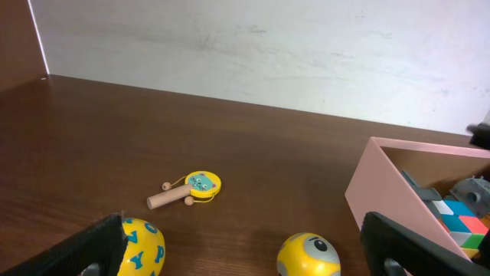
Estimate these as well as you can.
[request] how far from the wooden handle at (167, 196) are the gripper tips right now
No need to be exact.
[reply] 24cm
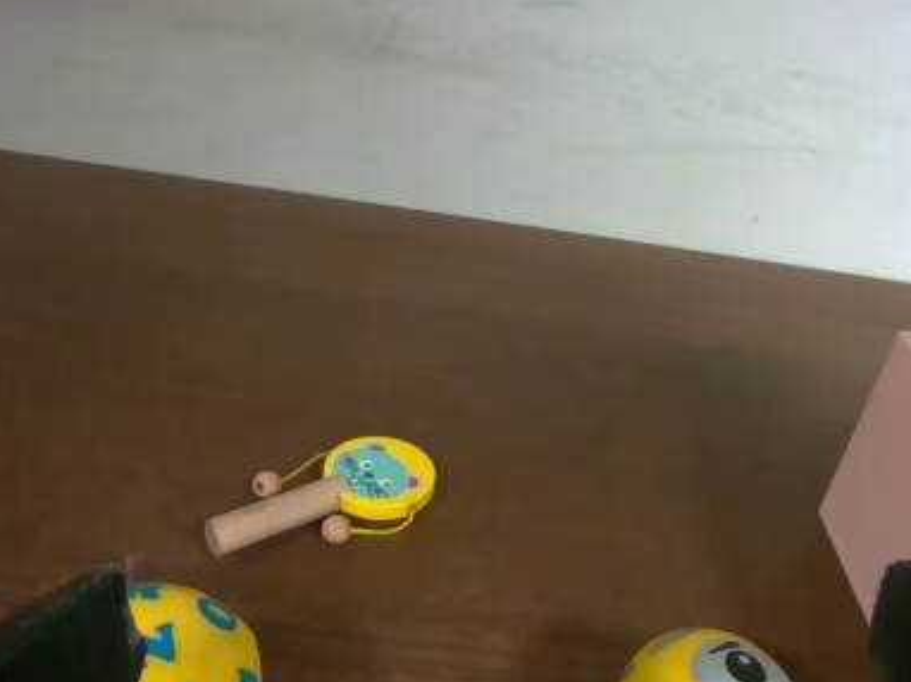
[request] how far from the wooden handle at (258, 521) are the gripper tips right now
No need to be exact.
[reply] 24cm
